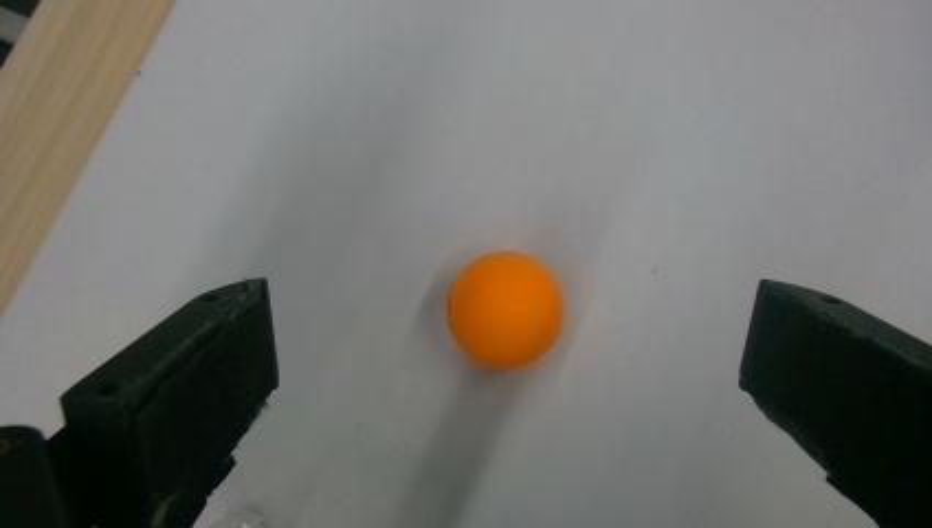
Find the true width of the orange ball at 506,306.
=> 3.9 centimetres
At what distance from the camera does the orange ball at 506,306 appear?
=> 15.2 centimetres
